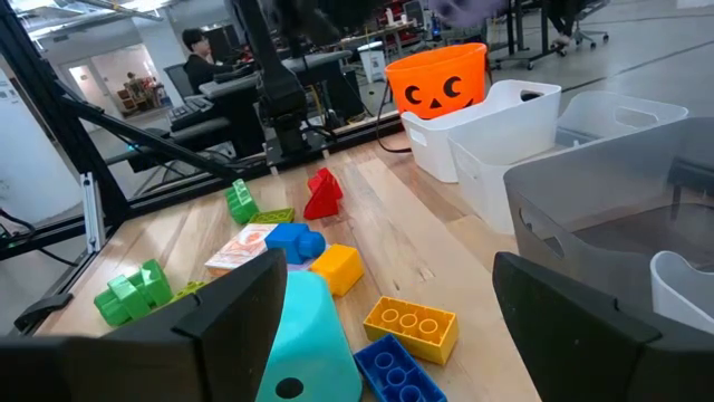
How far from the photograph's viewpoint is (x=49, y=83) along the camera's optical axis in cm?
58.1

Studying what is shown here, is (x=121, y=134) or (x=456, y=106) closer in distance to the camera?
(x=456, y=106)

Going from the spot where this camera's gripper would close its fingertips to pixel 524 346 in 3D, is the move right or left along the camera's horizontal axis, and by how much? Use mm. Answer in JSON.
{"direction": "right", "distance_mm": 31}

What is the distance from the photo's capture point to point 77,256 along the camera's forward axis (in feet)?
1.946

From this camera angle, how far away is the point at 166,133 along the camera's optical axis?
1.049 m

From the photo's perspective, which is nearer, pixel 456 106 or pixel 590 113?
pixel 590 113

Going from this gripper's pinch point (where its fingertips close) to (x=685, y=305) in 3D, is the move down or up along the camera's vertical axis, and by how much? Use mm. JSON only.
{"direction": "down", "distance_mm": 28}

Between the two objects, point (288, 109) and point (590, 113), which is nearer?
point (590, 113)

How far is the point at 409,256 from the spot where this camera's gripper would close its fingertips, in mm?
277

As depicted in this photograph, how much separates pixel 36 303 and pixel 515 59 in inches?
198.84

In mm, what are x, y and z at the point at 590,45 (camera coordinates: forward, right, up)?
(4335, 2791, 1901)

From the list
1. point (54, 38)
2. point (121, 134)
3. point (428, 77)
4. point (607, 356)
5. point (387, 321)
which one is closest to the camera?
point (607, 356)

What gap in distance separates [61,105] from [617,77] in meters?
3.969

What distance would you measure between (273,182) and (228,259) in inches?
10.63

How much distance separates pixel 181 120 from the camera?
110.0cm

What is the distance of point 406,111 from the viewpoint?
633 mm

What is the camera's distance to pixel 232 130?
1.088 m

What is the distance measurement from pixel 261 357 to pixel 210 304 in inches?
0.99

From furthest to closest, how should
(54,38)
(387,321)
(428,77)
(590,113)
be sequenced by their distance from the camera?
1. (54,38)
2. (428,77)
3. (590,113)
4. (387,321)

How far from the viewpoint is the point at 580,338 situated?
2.80 inches

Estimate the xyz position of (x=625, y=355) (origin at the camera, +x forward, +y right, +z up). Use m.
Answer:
(0.061, 0.045, -0.026)

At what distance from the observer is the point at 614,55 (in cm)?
371.5

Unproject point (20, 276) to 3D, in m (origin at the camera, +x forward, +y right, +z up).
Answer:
(0.581, -0.543, -0.117)

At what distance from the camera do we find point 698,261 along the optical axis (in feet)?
0.928

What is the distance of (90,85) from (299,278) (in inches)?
207.53

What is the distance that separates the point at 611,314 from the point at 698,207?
0.376 metres

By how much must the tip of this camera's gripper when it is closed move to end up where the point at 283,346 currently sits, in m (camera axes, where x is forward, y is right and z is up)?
(0.088, -0.051, -0.059)
